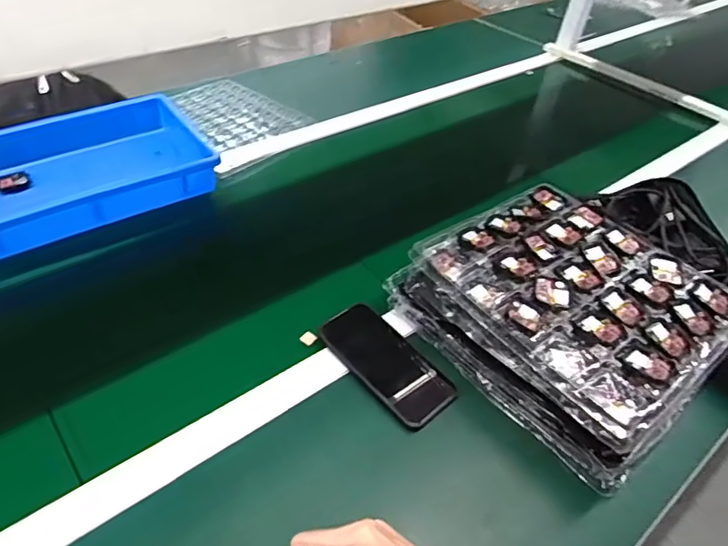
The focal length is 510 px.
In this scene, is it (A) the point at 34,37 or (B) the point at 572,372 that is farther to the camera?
(A) the point at 34,37

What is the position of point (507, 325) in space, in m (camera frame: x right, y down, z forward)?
(0.145, 0.053, 0.526)

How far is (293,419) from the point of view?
1.690 feet

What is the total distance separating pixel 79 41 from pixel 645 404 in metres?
1.012

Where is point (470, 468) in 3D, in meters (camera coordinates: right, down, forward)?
(0.103, 0.191, 0.504)

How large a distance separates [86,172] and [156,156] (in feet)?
0.360

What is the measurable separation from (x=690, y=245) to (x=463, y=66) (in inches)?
41.18

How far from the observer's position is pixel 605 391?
0.483m

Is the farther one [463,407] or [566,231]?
[566,231]

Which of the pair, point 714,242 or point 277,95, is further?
point 277,95

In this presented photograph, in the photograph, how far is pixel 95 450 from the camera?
542 mm

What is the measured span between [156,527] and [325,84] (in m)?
1.130

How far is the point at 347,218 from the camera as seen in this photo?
145.2 cm

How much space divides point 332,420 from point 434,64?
1.296m

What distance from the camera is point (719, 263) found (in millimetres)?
645

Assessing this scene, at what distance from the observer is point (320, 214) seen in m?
1.447

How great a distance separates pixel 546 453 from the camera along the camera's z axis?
528 millimetres

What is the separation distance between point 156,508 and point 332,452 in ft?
0.548

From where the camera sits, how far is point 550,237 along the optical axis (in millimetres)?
629

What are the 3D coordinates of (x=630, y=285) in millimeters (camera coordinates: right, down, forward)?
(292, 14, 577)

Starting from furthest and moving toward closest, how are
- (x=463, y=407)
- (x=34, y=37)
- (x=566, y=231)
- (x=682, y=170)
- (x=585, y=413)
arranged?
(x=682, y=170) → (x=34, y=37) → (x=566, y=231) → (x=463, y=407) → (x=585, y=413)

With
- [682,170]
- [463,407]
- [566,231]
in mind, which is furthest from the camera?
[682,170]

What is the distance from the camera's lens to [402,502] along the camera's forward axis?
0.491m
